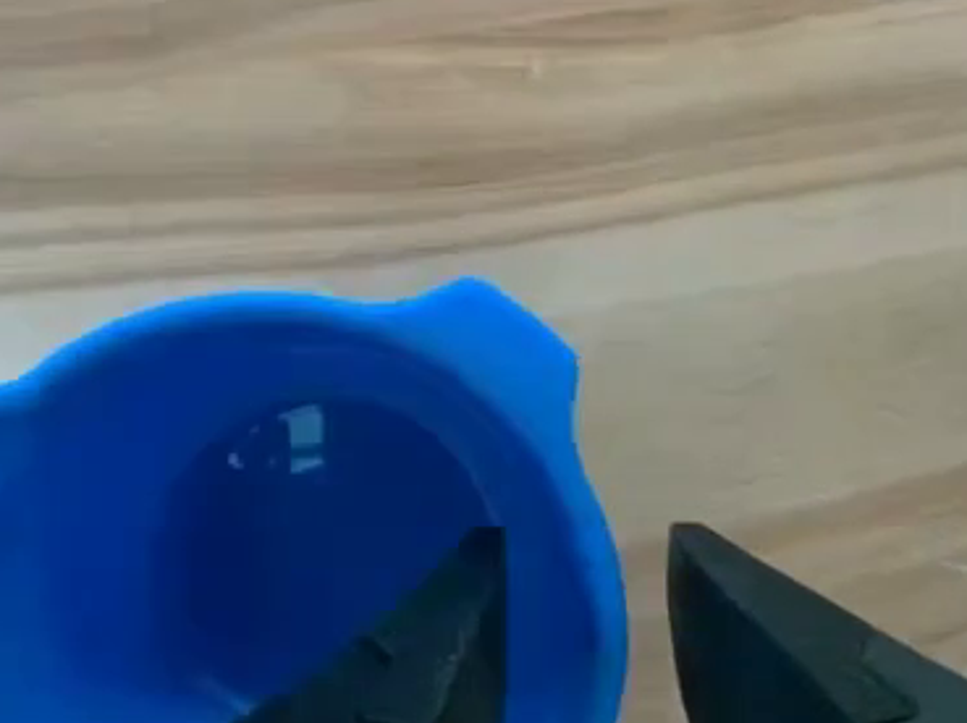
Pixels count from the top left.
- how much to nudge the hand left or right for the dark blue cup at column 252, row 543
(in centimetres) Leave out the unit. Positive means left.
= +4.9
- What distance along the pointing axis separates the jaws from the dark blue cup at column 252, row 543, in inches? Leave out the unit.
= 0.6
